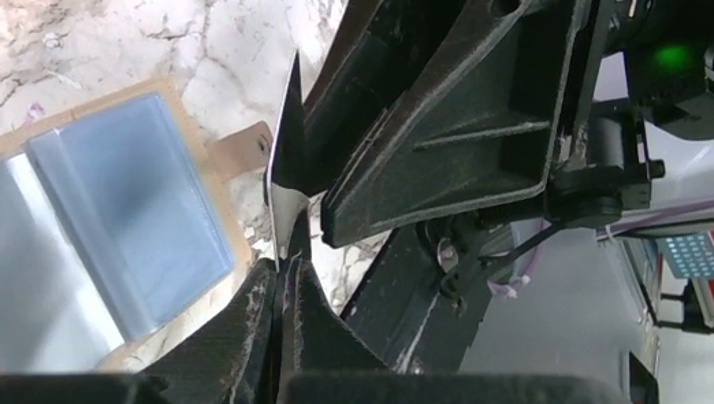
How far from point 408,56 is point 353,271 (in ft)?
0.70

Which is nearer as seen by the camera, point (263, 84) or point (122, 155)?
point (122, 155)

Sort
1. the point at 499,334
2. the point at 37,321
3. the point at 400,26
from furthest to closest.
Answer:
the point at 499,334 > the point at 37,321 > the point at 400,26

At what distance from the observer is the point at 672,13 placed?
0.805ft

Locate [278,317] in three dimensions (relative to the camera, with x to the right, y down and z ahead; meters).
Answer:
(-0.014, 0.020, 0.104)

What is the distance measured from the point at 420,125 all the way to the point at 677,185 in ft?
1.09

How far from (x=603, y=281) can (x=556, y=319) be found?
194mm

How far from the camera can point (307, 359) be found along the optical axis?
83 mm

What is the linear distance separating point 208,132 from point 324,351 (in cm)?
24.0

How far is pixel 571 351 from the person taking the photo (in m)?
0.67

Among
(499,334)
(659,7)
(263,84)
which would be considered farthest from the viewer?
(499,334)

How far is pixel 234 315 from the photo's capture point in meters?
0.10

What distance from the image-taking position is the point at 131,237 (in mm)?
250

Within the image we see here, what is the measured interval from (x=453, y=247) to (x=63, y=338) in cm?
32.0

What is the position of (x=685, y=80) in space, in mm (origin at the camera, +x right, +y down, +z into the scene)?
(143, -53, 268)

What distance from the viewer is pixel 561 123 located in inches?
8.02

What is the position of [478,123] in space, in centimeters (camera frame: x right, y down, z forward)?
(3.6, -2.4, 18.4)

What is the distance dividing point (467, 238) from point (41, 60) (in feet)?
1.15

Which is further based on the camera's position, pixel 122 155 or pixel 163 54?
pixel 163 54

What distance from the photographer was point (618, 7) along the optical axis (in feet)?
0.70

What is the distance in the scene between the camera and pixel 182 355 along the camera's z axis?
84 millimetres

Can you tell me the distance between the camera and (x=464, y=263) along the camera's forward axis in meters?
0.49
